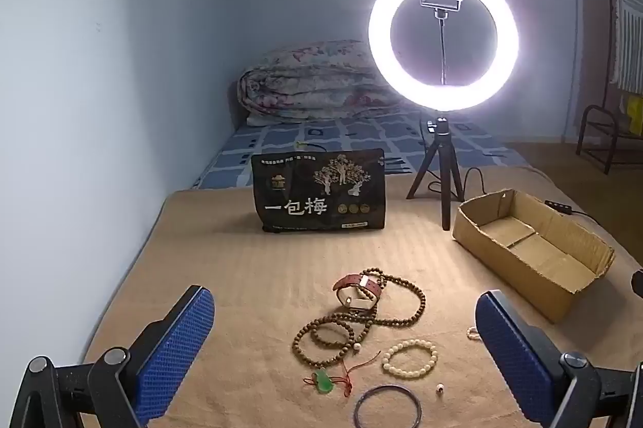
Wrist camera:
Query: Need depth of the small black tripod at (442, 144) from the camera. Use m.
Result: 0.555 metres
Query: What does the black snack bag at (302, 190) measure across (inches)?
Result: 5.6 inches
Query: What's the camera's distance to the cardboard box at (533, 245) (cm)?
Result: 48.6 centimetres
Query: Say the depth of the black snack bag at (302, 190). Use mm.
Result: 552 millimetres
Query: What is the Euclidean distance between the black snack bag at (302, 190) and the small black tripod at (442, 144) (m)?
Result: 0.267 metres
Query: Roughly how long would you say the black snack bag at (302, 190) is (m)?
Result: 0.232 metres
